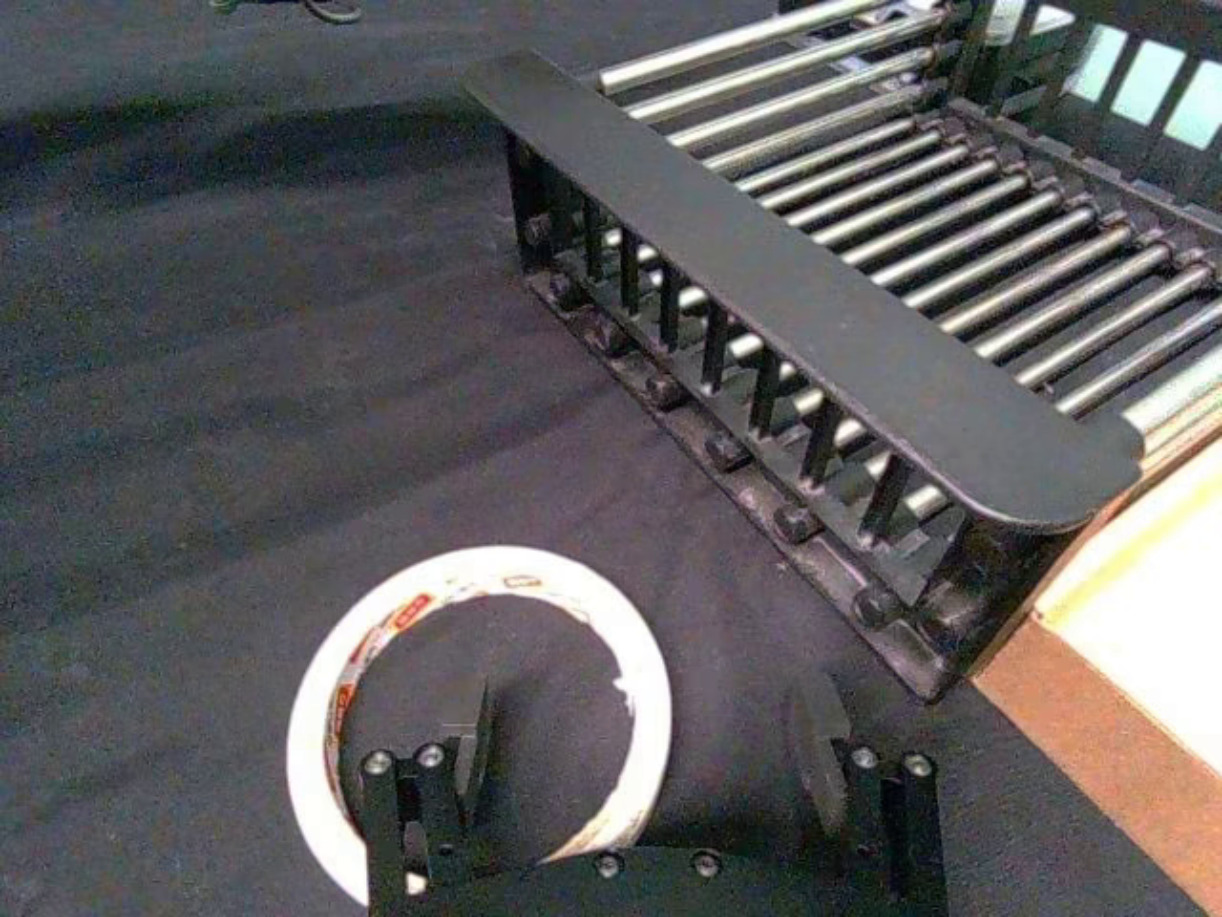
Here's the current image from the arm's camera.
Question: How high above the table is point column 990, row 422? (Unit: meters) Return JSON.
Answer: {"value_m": 0.087}

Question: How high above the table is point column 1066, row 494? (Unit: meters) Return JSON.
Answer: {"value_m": 0.087}

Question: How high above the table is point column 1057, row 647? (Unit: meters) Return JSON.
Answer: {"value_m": 0.035}

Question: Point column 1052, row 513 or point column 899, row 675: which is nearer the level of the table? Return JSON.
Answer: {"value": "point column 899, row 675"}

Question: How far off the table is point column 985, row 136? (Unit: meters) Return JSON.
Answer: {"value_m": 0.016}

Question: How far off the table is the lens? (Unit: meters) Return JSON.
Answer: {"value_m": 0.185}

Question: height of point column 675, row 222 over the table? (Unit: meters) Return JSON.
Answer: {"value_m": 0.086}

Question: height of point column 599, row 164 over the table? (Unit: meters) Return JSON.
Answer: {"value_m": 0.086}

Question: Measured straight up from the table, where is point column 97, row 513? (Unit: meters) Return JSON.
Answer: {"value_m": 0.000}

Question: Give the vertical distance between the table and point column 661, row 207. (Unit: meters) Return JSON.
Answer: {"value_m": 0.086}

